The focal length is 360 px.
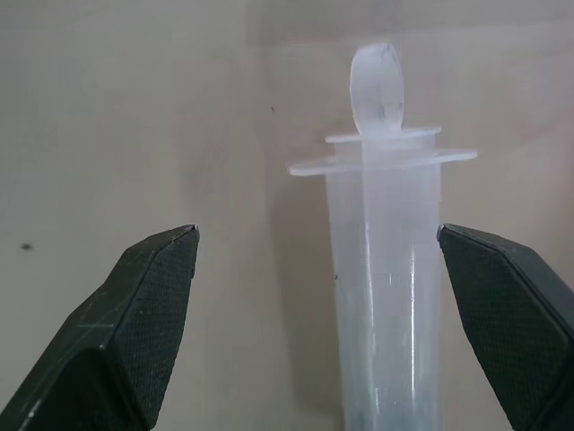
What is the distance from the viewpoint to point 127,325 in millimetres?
61

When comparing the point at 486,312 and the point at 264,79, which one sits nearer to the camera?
the point at 486,312

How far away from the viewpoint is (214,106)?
124 mm

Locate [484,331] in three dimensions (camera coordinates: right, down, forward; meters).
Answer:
(0.044, 0.025, 0.077)

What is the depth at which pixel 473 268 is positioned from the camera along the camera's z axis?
0.082 meters

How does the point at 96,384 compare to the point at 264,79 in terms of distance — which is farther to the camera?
the point at 264,79

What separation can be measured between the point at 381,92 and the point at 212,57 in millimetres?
59

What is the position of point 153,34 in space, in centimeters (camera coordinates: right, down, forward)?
(-4.4, -6.2, 11.8)

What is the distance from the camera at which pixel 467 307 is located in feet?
0.275

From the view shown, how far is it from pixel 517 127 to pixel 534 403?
0.105m

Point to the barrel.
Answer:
[385,287]

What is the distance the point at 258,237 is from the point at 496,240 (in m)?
0.078

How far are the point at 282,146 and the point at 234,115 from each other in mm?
20

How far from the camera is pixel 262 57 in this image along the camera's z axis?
12.2 centimetres

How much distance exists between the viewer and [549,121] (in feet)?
0.430

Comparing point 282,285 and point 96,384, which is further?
point 282,285

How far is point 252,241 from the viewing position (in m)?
0.132

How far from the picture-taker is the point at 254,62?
0.122 meters
